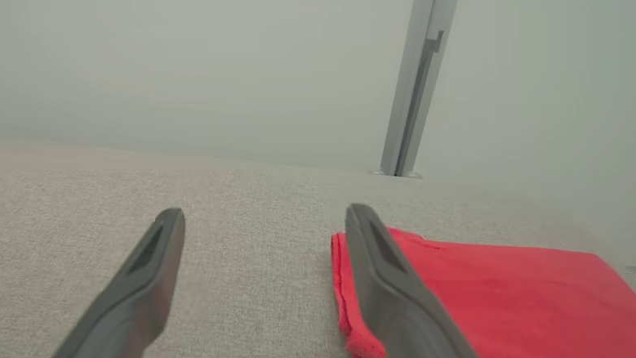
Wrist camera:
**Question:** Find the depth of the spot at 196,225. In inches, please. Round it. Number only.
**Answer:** 13

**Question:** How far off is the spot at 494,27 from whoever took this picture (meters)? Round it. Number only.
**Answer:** 0.73

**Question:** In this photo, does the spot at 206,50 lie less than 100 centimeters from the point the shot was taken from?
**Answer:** yes

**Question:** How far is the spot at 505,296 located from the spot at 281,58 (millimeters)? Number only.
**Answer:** 580

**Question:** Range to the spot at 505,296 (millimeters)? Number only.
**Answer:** 281

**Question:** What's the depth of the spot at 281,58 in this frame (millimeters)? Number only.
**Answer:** 741

